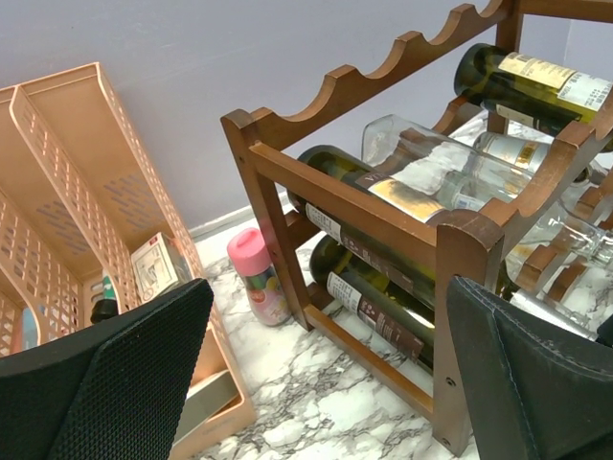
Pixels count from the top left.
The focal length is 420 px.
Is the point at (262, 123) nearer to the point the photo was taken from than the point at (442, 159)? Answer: Yes.
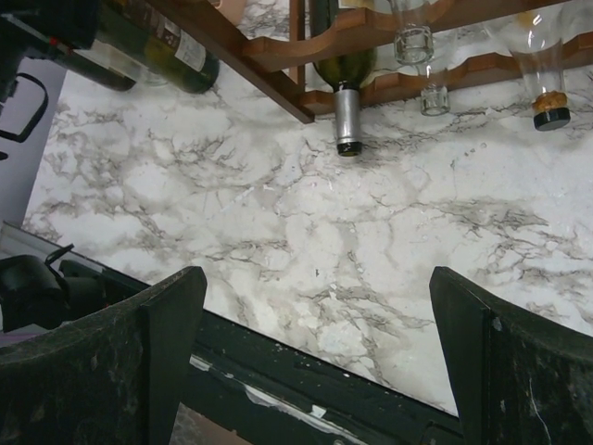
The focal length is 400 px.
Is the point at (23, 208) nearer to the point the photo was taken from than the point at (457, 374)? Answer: No.
